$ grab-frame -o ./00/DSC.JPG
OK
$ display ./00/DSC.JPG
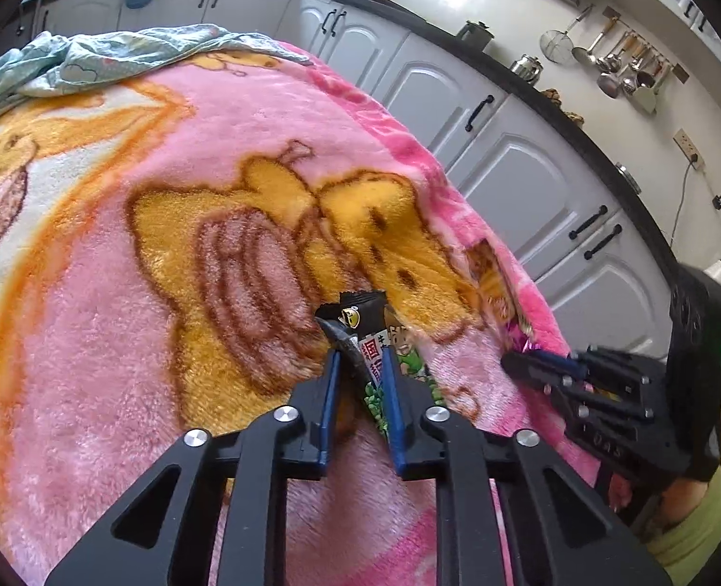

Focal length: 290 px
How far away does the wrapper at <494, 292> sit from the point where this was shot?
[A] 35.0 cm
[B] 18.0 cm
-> [B]
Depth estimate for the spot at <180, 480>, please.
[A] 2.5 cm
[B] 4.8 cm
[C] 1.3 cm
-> [B]
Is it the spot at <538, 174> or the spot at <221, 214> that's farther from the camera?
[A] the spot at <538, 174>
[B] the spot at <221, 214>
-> [A]
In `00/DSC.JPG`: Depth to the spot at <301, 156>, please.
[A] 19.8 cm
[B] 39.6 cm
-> [A]
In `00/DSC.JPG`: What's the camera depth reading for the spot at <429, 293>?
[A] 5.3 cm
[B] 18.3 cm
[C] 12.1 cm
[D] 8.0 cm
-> [B]
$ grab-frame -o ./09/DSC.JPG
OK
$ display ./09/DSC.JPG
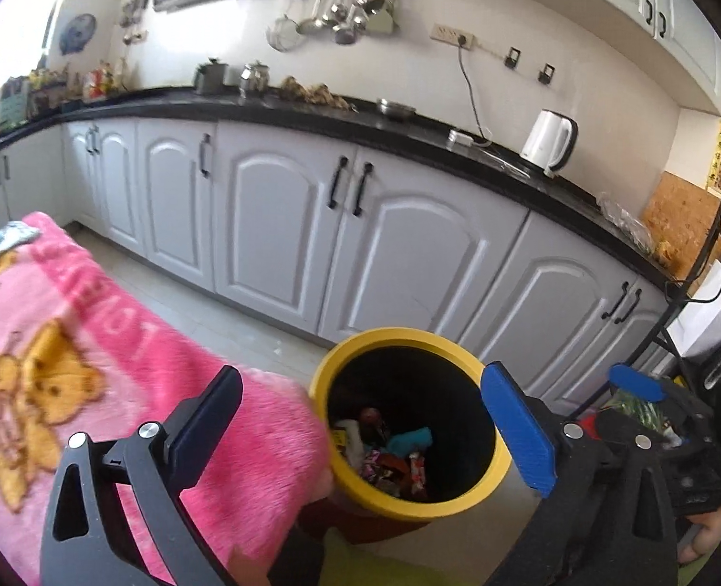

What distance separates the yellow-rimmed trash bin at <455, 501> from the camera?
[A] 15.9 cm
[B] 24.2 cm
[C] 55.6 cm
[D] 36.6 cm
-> [B]
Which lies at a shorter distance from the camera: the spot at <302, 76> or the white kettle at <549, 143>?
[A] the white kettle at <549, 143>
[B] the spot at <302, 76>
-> [A]
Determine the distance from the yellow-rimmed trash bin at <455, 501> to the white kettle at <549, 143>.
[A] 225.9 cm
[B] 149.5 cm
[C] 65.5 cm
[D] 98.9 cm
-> [D]
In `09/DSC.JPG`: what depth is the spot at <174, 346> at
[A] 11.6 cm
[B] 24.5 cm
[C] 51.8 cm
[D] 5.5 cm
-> [B]
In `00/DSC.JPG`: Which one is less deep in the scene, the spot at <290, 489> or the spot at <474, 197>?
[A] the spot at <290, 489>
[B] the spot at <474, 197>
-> [A]
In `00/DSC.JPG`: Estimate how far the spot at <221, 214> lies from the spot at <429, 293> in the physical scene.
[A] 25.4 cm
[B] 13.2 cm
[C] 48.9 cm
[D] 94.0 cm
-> [B]
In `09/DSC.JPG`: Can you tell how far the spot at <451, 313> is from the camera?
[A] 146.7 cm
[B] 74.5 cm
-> [B]
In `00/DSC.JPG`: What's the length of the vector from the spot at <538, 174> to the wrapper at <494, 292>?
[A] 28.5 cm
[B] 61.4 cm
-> [B]
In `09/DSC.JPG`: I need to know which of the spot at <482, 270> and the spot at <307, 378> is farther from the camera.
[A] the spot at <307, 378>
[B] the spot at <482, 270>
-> [A]
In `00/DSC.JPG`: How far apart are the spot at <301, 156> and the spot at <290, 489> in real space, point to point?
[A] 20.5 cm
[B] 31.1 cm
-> [A]
